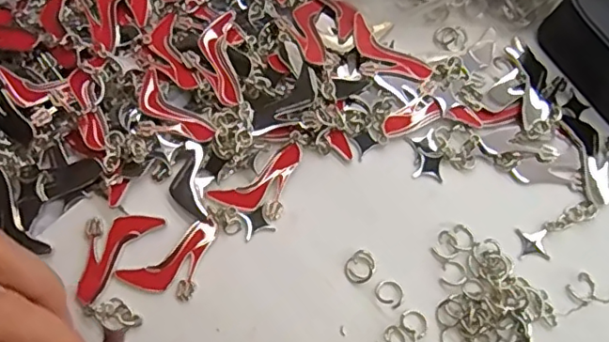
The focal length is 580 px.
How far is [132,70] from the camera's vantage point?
0.28 metres

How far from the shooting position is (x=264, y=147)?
26.8cm

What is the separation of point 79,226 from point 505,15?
232 mm

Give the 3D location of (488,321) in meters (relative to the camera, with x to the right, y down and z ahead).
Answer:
(0.078, 0.064, 0.246)

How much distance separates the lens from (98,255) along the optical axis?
25.2 cm

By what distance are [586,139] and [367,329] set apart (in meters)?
0.14

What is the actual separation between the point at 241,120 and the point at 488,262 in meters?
0.13

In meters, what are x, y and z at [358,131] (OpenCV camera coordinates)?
(0.026, -0.019, 0.275)

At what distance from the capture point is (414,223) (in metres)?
0.27

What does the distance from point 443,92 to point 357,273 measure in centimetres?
9.8

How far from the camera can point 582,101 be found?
0.29 meters

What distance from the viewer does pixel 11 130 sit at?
0.27 metres

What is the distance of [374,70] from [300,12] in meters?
0.05

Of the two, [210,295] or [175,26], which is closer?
[210,295]

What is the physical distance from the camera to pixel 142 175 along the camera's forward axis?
261mm

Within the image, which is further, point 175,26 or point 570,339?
point 175,26

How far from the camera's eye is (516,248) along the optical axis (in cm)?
26.3

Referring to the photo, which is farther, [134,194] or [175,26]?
[175,26]

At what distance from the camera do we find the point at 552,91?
28.3cm

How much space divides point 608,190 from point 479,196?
6.1 cm

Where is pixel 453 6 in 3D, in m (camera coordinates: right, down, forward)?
(0.076, -0.085, 0.297)
